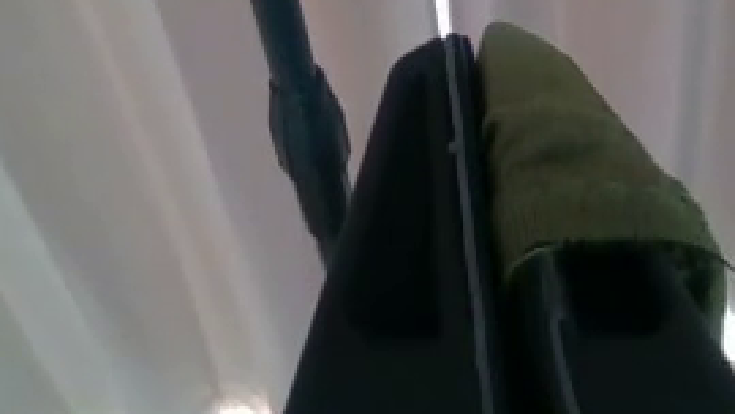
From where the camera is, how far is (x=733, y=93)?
0.834m

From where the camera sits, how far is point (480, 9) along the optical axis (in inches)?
27.77

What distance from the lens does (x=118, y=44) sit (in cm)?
70.0

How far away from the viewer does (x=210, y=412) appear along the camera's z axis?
1.159 m

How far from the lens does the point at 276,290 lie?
94.0 centimetres

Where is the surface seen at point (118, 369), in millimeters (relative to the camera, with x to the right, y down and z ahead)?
(-277, 177, 1026)

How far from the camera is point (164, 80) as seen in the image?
0.710 m

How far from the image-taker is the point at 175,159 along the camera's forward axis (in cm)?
79.3

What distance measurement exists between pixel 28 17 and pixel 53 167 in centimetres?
15.6

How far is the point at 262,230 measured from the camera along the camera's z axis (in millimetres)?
861

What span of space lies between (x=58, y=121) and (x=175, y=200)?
0.135 m

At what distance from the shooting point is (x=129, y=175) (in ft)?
2.702

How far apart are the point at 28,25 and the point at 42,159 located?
0.137m

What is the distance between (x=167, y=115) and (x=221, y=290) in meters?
0.251

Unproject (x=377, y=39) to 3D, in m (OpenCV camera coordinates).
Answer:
(0.008, -0.141, 0.730)

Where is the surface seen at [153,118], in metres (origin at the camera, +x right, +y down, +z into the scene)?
(-0.180, -0.077, 0.752)

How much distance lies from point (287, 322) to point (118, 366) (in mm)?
204
